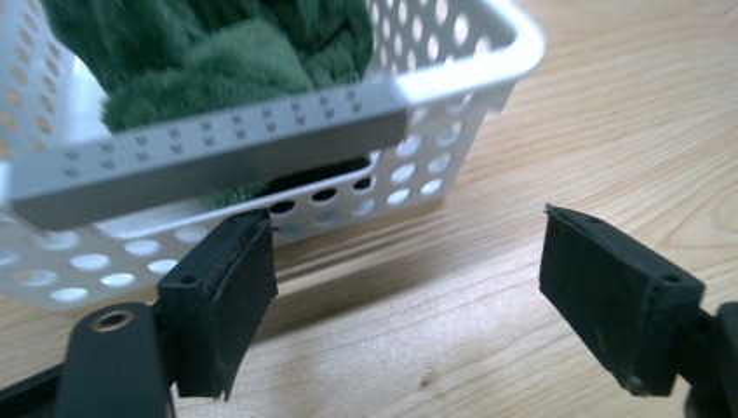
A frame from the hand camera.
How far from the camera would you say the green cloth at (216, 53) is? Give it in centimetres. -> 11.8 cm.
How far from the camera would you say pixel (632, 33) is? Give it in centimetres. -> 24.2 cm.
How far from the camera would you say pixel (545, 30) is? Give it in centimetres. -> 24.2 cm.
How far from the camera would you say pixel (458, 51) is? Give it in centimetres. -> 13.1 cm.
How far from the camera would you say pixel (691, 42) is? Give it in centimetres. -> 23.7 cm.
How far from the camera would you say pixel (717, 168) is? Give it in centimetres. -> 17.9 cm.
